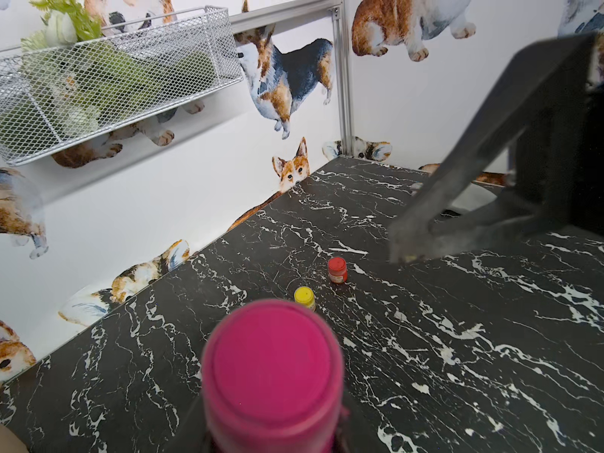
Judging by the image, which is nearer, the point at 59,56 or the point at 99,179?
the point at 59,56

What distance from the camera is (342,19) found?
73.9 centimetres

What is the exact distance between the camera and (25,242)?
408 millimetres

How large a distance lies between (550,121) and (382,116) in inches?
31.81

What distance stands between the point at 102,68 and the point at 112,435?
45.3cm

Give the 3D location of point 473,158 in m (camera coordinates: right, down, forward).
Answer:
(0.052, -0.020, 0.084)

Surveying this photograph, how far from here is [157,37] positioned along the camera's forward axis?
386 millimetres

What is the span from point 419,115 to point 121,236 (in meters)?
0.820

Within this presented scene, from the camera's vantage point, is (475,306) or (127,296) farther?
(127,296)

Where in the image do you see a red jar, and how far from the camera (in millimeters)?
[337, 269], 463 millimeters

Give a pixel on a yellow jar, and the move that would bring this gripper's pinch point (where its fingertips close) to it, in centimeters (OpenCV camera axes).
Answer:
(304, 296), offset (1.2, 6.1, 33.3)

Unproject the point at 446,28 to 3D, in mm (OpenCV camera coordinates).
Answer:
(327, -424, 607)

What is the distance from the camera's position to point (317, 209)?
0.677 meters

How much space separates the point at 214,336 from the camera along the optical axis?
0.070 meters

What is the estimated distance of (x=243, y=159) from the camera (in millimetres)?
689

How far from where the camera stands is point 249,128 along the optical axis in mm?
674

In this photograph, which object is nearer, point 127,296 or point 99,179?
point 99,179

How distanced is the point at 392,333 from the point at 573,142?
36.0cm

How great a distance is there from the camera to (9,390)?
404 mm
